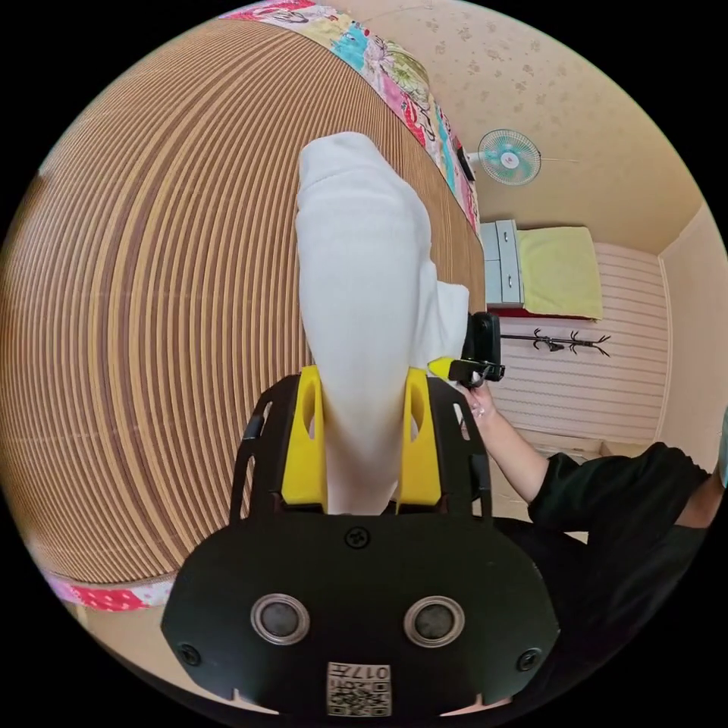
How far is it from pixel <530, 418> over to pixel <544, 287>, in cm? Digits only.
163
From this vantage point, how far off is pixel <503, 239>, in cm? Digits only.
184
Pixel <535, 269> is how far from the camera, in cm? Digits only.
185
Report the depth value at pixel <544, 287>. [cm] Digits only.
182
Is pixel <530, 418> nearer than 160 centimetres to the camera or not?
no
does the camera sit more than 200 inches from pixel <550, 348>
no
